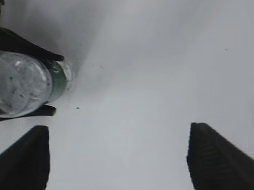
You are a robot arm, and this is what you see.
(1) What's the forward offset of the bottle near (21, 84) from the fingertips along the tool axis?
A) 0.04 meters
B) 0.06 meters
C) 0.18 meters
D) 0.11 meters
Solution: D) 0.11 meters
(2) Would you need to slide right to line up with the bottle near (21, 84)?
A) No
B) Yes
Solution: A) No
